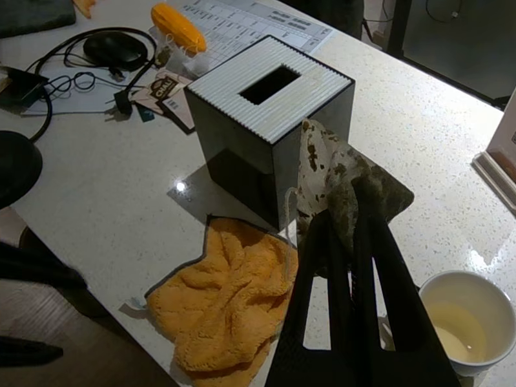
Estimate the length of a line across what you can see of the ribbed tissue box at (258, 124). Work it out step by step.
Real size ≈ 20.0 cm
Opposite edges: (217, 183), (307, 55)
Size in the image = sqrt((307 - 217)^2 + (183 - 55)^2) = 156 px
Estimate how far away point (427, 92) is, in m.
0.681
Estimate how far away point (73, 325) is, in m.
1.347
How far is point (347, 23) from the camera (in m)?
1.010
